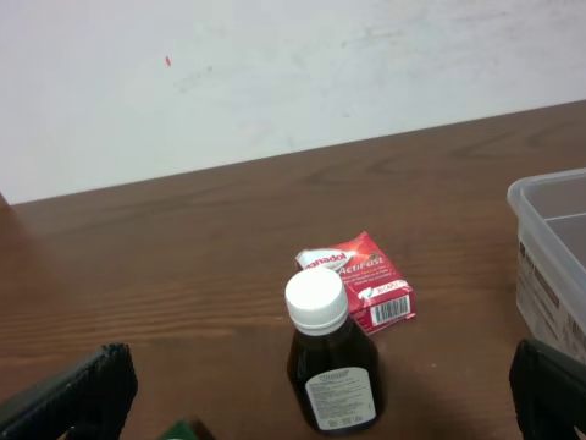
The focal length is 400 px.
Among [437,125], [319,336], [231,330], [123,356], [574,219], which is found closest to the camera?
[123,356]

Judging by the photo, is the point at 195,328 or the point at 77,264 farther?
the point at 77,264

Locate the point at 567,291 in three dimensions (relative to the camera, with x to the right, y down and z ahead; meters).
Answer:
(0.135, 0.035, 0.187)

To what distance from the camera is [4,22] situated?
0.538m

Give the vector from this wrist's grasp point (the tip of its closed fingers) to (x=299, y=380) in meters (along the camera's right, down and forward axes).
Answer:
(0.000, 0.054, 0.121)

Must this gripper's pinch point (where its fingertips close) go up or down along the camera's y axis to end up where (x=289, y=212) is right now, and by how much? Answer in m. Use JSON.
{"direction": "up", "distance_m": 0.043}

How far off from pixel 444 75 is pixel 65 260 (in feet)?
1.820

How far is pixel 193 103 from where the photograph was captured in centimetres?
58.4

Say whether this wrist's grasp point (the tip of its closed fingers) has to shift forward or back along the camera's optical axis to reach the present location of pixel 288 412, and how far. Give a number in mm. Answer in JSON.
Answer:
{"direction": "forward", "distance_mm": 168}

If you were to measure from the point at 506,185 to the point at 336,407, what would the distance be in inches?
12.72

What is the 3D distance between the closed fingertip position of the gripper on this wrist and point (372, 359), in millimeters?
140

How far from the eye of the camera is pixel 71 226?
576 mm

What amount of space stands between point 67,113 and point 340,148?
0.410 m

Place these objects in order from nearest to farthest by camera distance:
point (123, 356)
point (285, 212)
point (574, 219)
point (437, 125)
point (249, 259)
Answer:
point (123, 356) → point (574, 219) → point (249, 259) → point (285, 212) → point (437, 125)

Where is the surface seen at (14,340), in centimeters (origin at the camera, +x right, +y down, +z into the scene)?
(-26.8, 11.6, 39.2)

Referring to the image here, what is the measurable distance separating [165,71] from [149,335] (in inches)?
14.73

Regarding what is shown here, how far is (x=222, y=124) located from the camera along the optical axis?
599 mm

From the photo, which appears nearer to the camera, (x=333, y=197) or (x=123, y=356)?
(x=123, y=356)

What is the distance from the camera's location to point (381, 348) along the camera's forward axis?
28.8cm

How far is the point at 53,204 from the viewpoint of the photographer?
0.663 m

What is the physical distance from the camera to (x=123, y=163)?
2.111 feet

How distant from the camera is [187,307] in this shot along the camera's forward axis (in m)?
0.375

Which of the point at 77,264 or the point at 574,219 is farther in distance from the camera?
the point at 77,264

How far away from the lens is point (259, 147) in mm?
617

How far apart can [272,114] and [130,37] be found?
0.701 feet

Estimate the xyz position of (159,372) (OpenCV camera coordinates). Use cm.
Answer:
(-10.5, 12.0, 31.8)

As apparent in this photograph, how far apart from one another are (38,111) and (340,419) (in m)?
0.618
